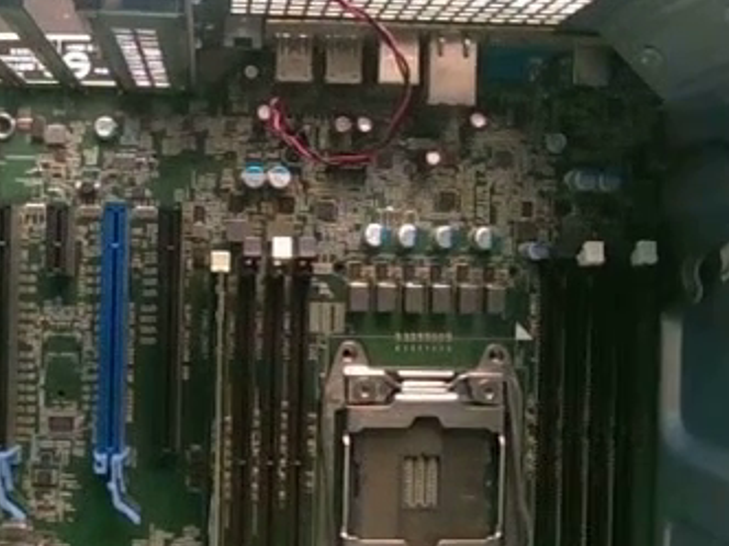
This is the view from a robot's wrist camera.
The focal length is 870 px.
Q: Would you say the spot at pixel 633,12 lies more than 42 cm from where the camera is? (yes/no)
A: No
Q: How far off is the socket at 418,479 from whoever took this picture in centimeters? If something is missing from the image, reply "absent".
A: 33.3 cm
